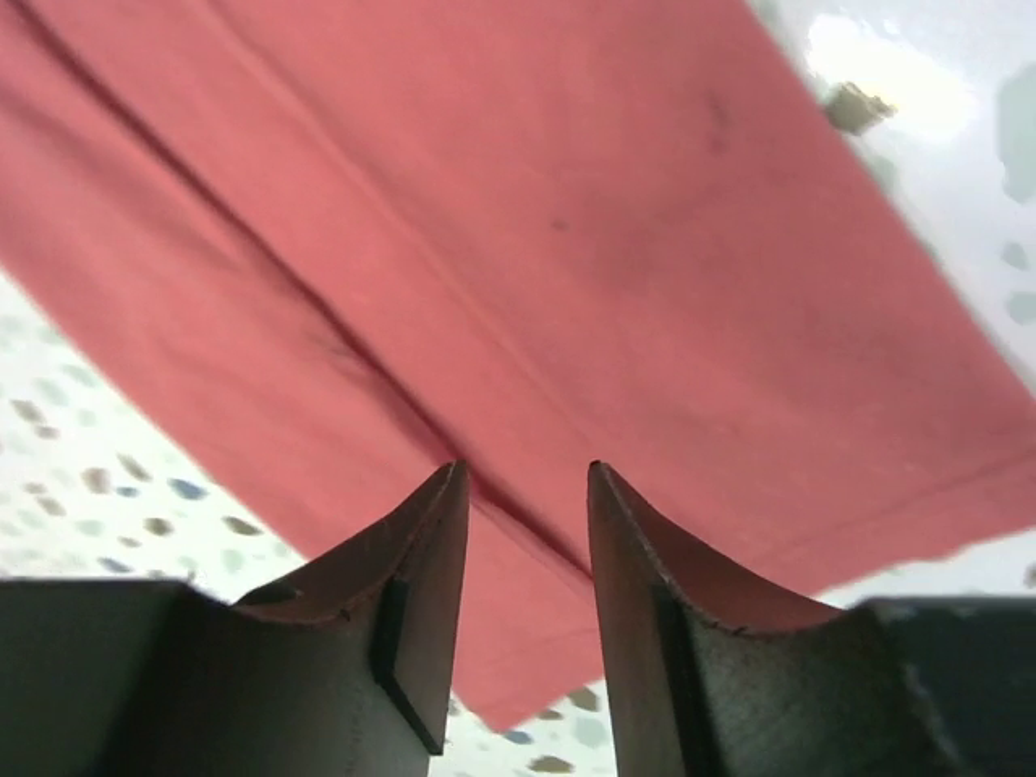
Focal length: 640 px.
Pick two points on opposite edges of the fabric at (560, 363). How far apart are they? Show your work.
True span ≈ 34.3 cm
Edges: (99, 363), (1001, 363)
Apparent span = 1001 − 99 = 902 px
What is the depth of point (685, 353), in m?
0.205
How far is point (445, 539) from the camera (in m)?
0.106
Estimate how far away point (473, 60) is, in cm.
17.9
